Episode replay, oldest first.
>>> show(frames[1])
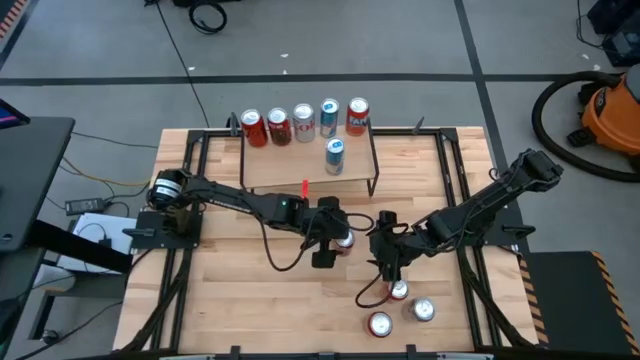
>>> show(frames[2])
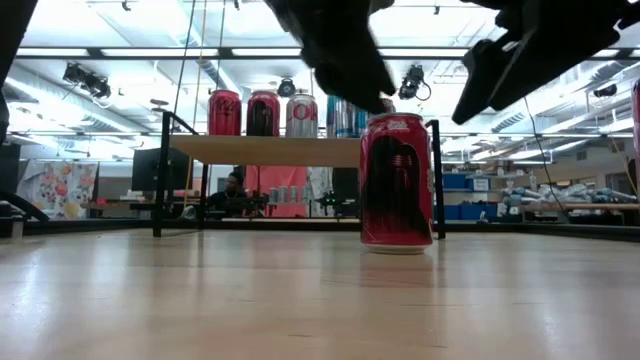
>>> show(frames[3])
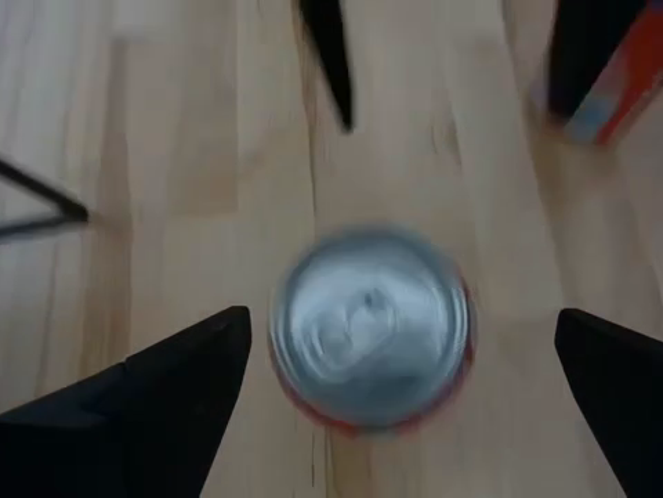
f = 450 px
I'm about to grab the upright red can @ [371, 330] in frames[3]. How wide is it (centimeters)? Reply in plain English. Around 5.6 cm, I'd say.
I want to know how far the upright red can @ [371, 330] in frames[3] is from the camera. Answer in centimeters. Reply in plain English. Close to 12.1 cm.
